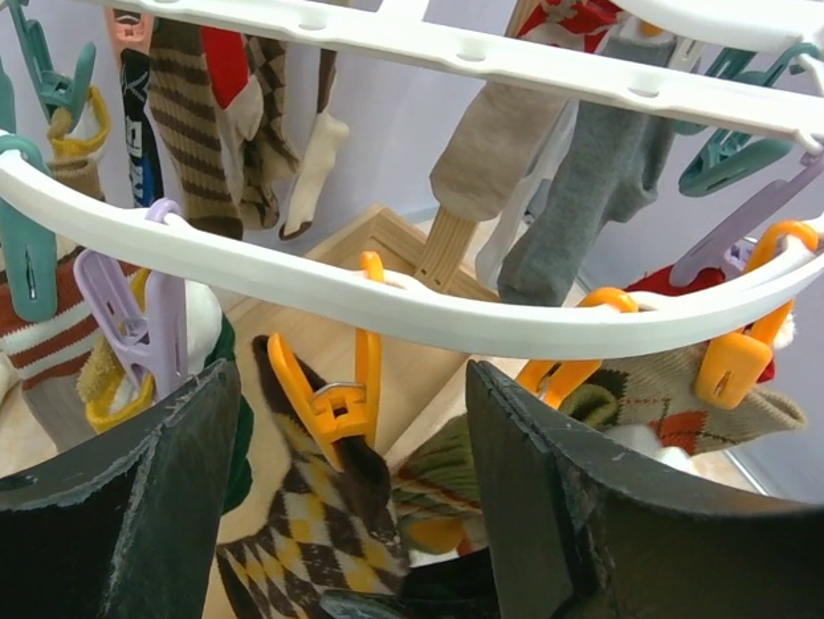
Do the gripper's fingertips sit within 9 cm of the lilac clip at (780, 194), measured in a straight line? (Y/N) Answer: N
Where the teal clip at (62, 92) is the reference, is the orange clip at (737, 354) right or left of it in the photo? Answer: right
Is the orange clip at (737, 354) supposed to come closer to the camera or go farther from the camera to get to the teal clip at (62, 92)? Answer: farther
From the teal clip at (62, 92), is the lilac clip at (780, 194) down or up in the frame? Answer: down
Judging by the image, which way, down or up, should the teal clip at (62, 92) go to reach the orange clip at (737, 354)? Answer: down
